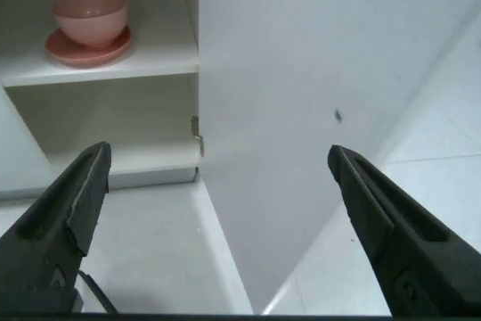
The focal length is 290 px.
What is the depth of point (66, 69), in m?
0.56
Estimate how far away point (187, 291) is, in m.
0.69
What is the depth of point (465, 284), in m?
0.06
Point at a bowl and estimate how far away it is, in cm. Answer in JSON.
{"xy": [93, 31], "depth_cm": 54.7}
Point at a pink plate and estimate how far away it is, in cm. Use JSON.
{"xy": [75, 54], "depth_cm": 55.8}
